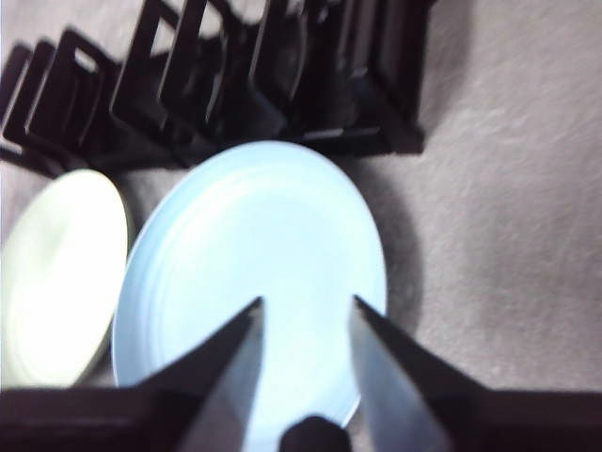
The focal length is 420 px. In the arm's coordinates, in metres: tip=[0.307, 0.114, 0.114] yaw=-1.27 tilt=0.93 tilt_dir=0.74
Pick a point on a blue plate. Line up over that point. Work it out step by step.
Blue plate: pixel (263, 273)
Where the gripper would land: (407, 353)
Offset right in the picture ≈ -0.091 m
Offset up in the picture ≈ 0.055 m
Picture right, in the arm's axes = (cos(yaw), sin(yaw)) = (cos(-1.27), sin(-1.27)) = (0.296, -0.955)
Picture up, in the arm's axes = (-sin(yaw), cos(yaw)) = (0.955, 0.296)
Move = offset right × picture right + offset up × picture up = -0.091 × (0.296, -0.955) + 0.055 × (0.955, 0.296) = (0.026, 0.103) m
Goal = tip + move = (0.307, 0.114) + (0.026, 0.103) = (0.333, 0.217) m
Length of the move = √(0.026² + 0.103²) = 0.106 m
Already lined up (within 0.02 m)? 0.106 ≥ 0.02, so no
